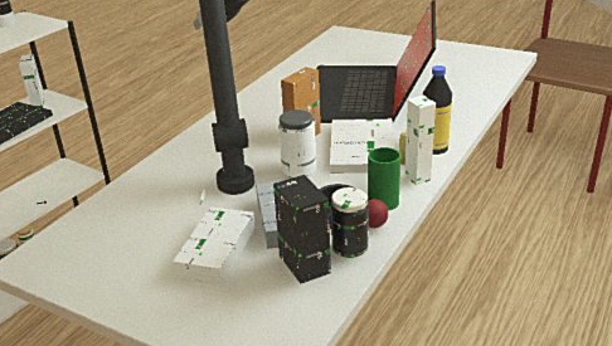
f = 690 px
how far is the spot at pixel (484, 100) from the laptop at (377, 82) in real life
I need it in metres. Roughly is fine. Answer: Around 0.3 m.
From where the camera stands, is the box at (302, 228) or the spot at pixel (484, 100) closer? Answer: The box at (302, 228) sits closer.
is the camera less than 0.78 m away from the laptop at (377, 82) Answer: no
